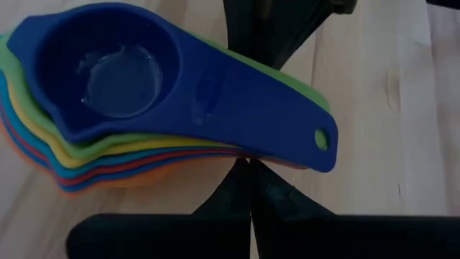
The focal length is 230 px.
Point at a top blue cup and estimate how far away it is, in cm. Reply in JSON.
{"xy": [125, 75], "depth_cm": 9.3}
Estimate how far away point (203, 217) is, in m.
0.035
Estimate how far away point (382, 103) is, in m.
0.211
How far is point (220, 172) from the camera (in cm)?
15.6
